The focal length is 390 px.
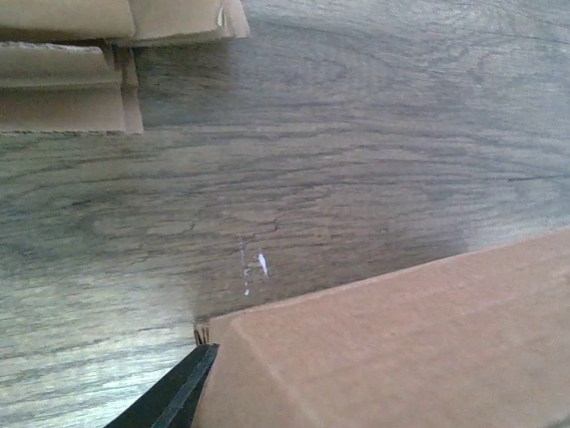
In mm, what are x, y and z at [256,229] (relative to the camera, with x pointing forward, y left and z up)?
(215, 16, -9)

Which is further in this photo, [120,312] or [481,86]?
[481,86]

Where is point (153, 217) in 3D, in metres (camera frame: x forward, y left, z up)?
(0.201, 0.067, -0.002)

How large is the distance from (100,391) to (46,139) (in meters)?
0.12

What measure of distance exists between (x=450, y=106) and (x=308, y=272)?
0.509 ft

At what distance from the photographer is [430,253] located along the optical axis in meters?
0.24

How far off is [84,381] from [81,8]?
160 millimetres

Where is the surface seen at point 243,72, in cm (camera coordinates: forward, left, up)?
(22.6, 2.4, 8.1)

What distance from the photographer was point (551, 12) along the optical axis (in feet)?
1.02

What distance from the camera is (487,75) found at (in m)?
0.28

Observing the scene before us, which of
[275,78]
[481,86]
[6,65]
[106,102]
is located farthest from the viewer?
[481,86]

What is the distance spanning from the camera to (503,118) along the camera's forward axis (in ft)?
0.92

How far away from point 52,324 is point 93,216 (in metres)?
0.05

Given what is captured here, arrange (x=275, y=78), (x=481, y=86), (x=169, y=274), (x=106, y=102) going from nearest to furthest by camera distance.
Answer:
(x=106, y=102) < (x=169, y=274) < (x=275, y=78) < (x=481, y=86)

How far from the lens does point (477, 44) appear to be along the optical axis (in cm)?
28.2

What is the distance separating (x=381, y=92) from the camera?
0.826 ft

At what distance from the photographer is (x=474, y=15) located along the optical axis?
0.28m

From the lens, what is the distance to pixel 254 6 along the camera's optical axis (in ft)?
0.77

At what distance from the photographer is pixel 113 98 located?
17.9 centimetres

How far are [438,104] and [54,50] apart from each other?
225 mm

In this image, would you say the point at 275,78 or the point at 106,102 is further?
the point at 275,78

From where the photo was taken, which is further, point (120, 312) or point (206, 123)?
point (206, 123)

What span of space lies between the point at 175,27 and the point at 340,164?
114 millimetres
